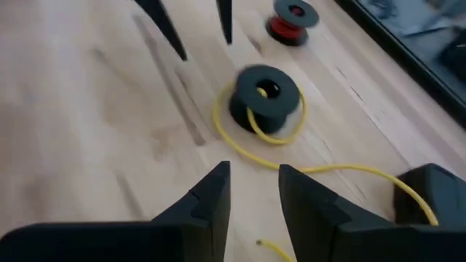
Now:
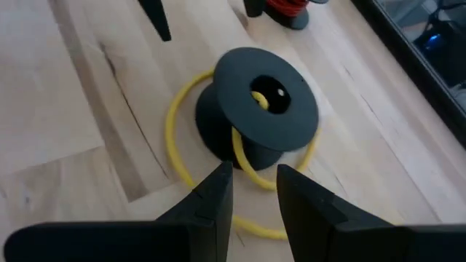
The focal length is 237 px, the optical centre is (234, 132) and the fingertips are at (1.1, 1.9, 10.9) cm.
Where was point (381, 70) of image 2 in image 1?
[374, 69]
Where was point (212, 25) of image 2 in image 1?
[234, 51]
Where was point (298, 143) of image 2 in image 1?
[284, 113]
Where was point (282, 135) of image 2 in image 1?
[275, 109]
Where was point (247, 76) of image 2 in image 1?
[254, 80]
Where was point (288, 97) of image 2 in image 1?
[280, 89]
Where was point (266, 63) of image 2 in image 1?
[267, 72]
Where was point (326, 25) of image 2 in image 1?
[323, 40]
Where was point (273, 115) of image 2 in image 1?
[269, 99]
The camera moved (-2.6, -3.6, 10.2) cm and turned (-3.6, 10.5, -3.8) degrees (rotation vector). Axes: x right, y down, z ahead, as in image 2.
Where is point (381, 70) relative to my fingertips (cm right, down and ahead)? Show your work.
Same point in image 1: (374, 69)
Lens distortion: small
With the camera's turn undone = (374, 69) rotated by (3.6, -10.5, 3.8) degrees = (326, 66)
Parallax in x = 326 - 381 = -55 px
Pixels from centre = 326 - 234 = 92 px
Depth = (focal length * move right - pixels from centre * move ahead) / parallax = (237 * (-2.6) - 92 * 10.2) / (-55) = (-616.2 - 938.4) / (-55) = -1554.6 / (-55) = 28.3 cm
Right of the camera ≈ 17.8 cm
Down from the camera ≈ -7.4 cm
From the fingertips = (right, down, depth) - fingertips = (17.8, -7.4, 28.3) - (1.1, 1.9, 10.9) = (16.7, -9.3, 17.4) cm
Between the fingers? no
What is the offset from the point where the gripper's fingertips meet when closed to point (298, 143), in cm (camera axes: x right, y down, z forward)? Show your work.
Same point in image 1: (284, 113)
Lens distortion: small
With the camera's turn undone = (284, 113) rotated by (3.6, -10.5, 3.8) degrees = (242, 100)
Parallax in x = 242 - 298 = -56 px
Pixels from centre = 242 - 234 = 8 px
Depth = (focal length * move right - pixels from centre * move ahead) / parallax = (237 * (-2.6) - 8 * 10.2) / (-56) = (-616.2 - 81.6) / (-56) = -697.8 / (-56) = 12.5 cm
Right of the camera = (x - centre x) * depth / focal length = (298 - 234) * 12.5 / 237 = 3.4 cm
Down from the camera = (y - centre y) * depth / focal length = (143 - 132) * 12.5 / 237 = 0.6 cm
From the fingertips = (right, down, depth) - fingertips = (3.4, 0.6, 12.5) - (1.1, 1.9, 10.9) = (2.3, -1.3, 1.6) cm
Between the fingers? no
